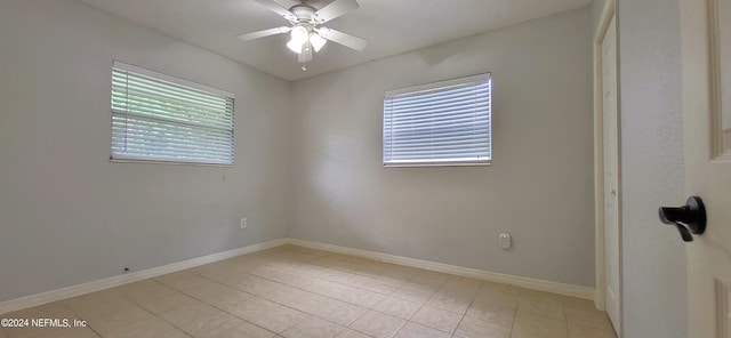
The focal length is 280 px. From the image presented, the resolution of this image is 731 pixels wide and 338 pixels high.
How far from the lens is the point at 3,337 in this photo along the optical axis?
1680 mm

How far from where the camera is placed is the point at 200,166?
124 inches

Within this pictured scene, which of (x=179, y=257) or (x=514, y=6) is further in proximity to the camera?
(x=179, y=257)

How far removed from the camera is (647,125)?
1.11 meters

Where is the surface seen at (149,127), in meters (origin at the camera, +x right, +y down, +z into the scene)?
(-2.13, -0.41, 2.72)

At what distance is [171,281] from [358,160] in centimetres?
226

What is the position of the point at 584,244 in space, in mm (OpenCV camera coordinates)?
(1791, 622, 2271)

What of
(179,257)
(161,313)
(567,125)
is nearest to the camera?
(161,313)

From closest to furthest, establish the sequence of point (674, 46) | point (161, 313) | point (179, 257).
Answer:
point (674, 46) < point (161, 313) < point (179, 257)

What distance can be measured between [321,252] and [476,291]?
1.98 meters

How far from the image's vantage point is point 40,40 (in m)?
2.13

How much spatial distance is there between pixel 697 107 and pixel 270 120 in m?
3.95

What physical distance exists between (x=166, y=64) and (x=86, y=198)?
1443mm

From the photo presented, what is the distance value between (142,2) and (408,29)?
7.55ft

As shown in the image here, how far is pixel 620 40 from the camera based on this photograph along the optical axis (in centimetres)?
142

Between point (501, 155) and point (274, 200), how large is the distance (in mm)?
2975

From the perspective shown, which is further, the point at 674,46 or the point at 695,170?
the point at 674,46

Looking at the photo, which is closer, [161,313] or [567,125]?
[161,313]

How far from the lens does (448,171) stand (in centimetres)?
289

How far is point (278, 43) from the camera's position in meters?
3.00

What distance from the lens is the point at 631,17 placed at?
1287 mm

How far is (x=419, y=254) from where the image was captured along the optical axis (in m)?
3.04

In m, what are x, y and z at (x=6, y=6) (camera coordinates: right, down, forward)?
(-2.56, -1.16, 1.98)
